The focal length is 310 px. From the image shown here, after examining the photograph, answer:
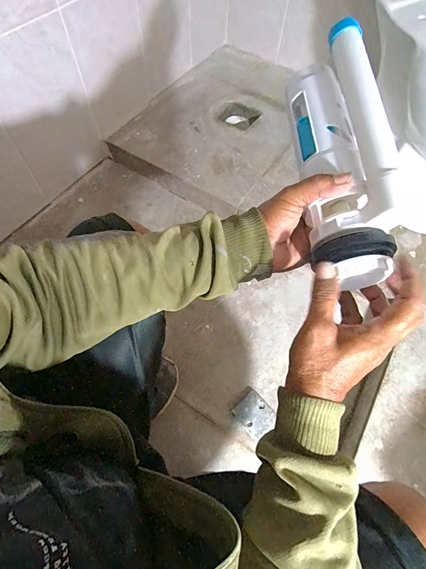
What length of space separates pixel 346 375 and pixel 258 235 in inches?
6.43

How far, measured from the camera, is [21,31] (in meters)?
0.665

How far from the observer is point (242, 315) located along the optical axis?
82.5 cm

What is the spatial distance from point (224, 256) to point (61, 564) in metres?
0.272

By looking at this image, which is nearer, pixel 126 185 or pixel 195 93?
pixel 126 185

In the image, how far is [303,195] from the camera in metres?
0.329

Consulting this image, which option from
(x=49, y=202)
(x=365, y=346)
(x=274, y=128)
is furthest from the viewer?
(x=274, y=128)

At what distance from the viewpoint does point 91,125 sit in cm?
94.4

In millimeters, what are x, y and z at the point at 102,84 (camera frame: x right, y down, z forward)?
(-322, -584, 915)

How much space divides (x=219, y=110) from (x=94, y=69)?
1.370 ft

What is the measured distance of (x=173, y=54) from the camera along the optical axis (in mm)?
1085

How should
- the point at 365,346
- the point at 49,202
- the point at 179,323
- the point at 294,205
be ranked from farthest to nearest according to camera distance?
the point at 49,202 → the point at 179,323 → the point at 294,205 → the point at 365,346

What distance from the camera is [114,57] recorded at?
0.913 m

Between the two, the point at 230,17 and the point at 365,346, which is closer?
the point at 365,346

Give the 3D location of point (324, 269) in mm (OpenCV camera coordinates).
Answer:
(106, -14, 298)

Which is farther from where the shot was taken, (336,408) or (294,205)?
(294,205)

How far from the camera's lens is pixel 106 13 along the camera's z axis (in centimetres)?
82.3

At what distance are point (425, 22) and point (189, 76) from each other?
0.769m

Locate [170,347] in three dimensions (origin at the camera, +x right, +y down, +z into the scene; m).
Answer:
(-0.106, 0.155, 0.774)

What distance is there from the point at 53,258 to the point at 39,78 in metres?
0.702

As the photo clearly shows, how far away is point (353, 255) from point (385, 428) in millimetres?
485

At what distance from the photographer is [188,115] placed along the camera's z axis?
3.498ft

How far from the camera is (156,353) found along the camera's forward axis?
0.446 meters
